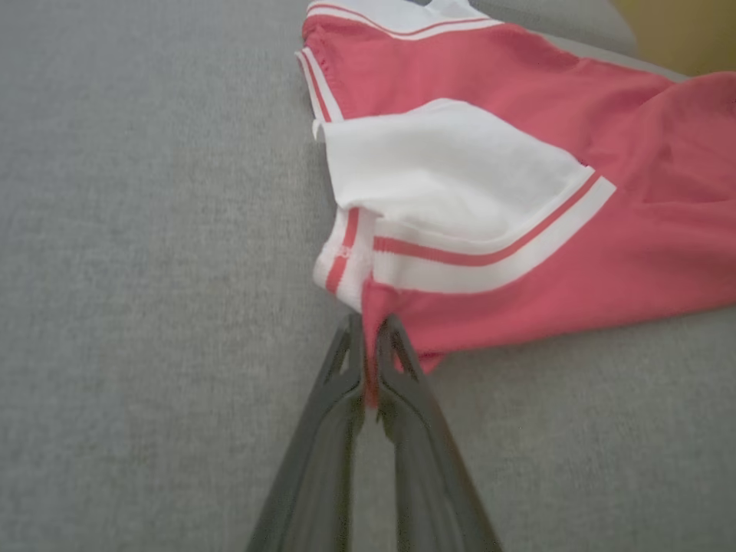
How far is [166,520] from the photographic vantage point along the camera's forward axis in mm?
99

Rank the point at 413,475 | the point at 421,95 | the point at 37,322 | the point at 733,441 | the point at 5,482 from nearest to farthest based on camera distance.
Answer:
the point at 413,475 → the point at 5,482 → the point at 37,322 → the point at 733,441 → the point at 421,95

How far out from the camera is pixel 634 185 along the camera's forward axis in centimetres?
20.4

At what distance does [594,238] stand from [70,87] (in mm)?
253

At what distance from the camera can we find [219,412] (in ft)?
0.375

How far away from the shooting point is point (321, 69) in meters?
0.209

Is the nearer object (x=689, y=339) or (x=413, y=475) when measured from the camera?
(x=413, y=475)

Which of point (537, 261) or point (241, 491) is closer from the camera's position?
point (241, 491)

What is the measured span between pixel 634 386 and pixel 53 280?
22.6 centimetres

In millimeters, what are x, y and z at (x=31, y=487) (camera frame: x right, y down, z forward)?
(-91, 57, 95)

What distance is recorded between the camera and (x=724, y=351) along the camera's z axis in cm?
17.7

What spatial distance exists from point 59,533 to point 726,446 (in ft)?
0.819

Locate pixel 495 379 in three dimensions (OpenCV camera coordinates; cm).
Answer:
(4.9, 4.0, 14.1)

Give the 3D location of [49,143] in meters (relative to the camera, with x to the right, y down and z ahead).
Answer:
(-0.130, -0.054, 0.150)

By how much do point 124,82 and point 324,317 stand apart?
15.5 cm

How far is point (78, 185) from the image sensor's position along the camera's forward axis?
5.60 inches

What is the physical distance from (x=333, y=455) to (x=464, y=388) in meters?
0.085

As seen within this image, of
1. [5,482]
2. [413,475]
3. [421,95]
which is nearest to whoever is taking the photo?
[413,475]

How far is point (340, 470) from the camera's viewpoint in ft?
0.204

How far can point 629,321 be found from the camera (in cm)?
16.8

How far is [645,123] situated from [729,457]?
19.9cm

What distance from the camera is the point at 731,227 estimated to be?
0.651 ft

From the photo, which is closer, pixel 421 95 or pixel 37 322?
pixel 37 322
